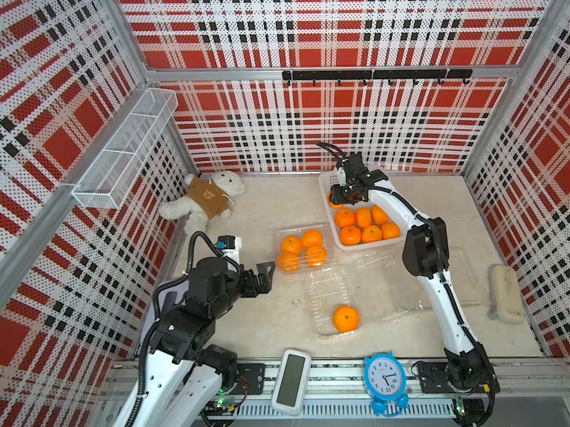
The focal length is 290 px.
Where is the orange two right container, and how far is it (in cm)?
(350, 235), 97.5 cm
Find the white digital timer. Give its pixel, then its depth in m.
(293, 373), 0.719 m
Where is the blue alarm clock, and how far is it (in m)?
(384, 375), 0.729 m
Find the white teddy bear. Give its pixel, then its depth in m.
(205, 198), 1.052 m
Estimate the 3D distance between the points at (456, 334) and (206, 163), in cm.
108.6
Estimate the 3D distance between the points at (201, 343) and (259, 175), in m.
0.876
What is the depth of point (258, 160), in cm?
124.6
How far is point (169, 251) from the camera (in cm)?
105.1
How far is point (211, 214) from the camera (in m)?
1.054
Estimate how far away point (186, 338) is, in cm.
47.6
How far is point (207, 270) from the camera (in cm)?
52.1
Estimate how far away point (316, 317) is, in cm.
85.3
